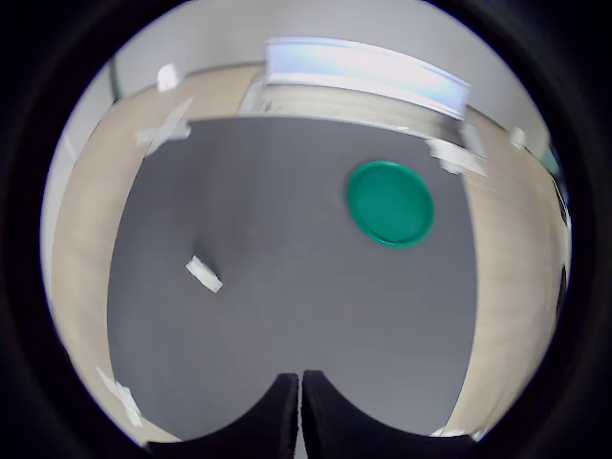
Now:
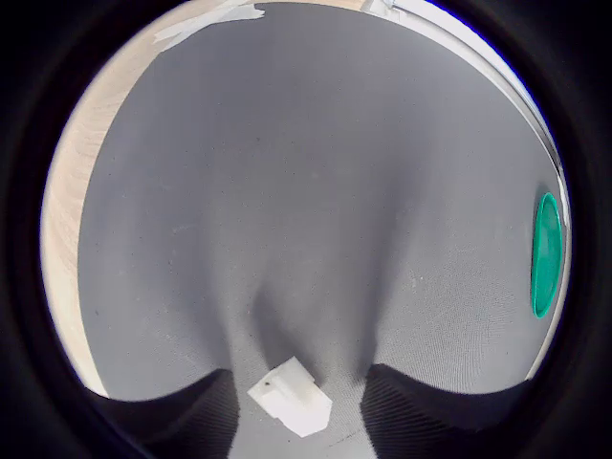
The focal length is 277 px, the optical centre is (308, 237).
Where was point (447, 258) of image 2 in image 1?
[262, 220]
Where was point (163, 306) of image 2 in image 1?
[160, 259]
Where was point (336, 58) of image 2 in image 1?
[217, 155]
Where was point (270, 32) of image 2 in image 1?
[193, 146]
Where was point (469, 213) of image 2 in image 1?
[274, 200]
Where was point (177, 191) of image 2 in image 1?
[166, 217]
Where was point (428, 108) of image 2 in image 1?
[254, 164]
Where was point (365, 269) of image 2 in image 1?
[227, 229]
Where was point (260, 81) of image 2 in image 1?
[191, 173]
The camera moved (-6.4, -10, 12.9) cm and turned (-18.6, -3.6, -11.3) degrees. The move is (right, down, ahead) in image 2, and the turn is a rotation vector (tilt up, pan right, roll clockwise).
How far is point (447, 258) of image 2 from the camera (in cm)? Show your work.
Same point in image 1: (262, 220)
Lens distortion: too large to triangulate
Depth: about 8.5 cm
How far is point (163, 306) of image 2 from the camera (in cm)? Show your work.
Same point in image 1: (160, 259)
Lens distortion: too large to triangulate
Depth: about 8.3 cm
